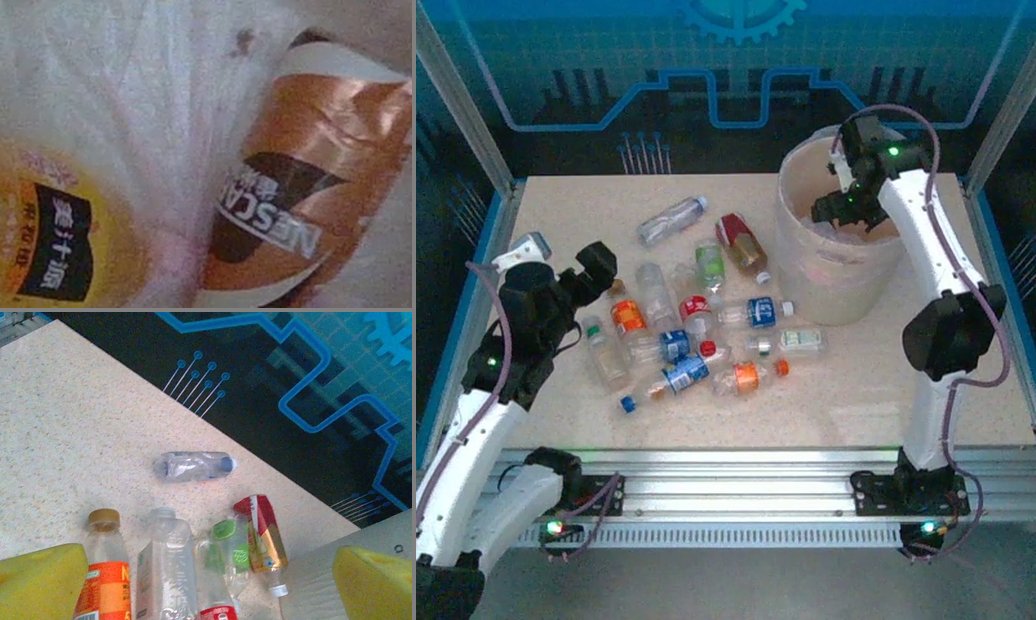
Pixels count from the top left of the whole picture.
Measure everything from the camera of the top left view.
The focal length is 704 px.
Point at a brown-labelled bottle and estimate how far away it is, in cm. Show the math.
Location: (289, 215)
Edges: (214, 214), (335, 274)
Size in the image = sqrt((335 - 214)^2 + (274 - 214)^2) = 135 px
Actual size: about 5.0 cm
Depth = focal length * actual size / size in the image = 704 * 5.0 / 135 = 26.1 cm
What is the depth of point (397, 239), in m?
0.278
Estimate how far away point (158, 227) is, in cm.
30.0
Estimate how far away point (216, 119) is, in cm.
30.2
